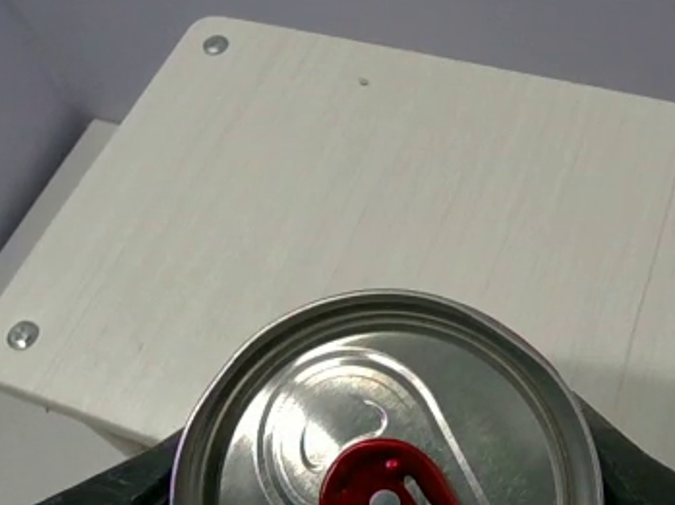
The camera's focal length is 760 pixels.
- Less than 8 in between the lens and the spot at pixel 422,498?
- yes
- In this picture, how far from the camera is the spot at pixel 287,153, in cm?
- around 32.8 cm
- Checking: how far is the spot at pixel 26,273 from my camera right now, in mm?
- around 320 mm
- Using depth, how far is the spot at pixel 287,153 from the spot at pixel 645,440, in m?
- around 0.184 m
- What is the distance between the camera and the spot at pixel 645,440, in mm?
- around 232 mm
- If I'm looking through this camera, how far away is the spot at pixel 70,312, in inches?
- around 12.0 in
